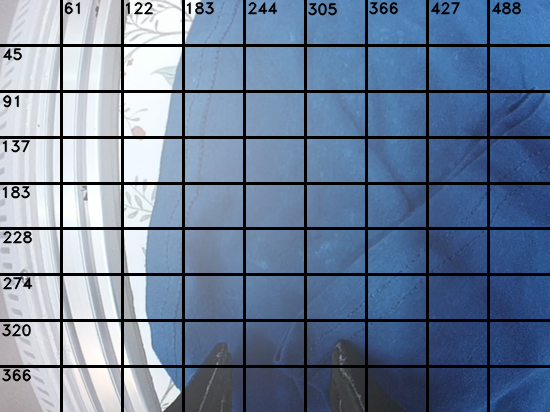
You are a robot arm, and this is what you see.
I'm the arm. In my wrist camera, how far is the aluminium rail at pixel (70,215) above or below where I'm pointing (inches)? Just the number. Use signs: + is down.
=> -1.1
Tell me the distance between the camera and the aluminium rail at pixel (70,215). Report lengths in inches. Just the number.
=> 5.0
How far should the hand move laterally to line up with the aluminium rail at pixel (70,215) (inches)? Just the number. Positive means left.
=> 4.3
